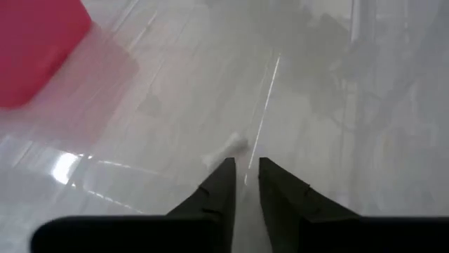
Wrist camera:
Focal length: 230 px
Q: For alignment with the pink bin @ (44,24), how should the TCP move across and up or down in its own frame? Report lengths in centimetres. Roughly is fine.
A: Left 15 centimetres, then up 7 centimetres.
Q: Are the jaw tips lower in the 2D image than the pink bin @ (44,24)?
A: Yes.
